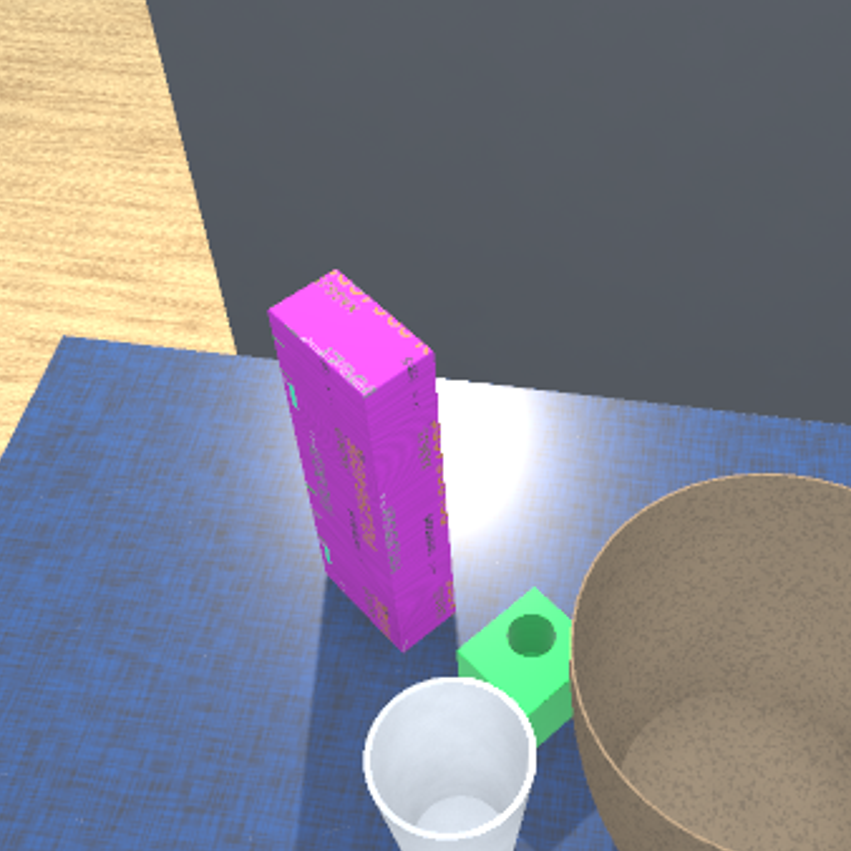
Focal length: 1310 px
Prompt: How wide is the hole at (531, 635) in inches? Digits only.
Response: 1.1

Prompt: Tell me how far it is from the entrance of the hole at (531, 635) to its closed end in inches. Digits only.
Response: 1.8

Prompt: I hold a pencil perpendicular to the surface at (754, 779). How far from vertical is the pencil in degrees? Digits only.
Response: 0

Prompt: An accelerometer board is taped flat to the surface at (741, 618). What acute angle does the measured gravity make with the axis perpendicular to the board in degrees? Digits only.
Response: 78

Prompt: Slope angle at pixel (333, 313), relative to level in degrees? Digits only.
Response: 0

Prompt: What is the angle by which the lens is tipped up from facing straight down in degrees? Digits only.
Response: 39

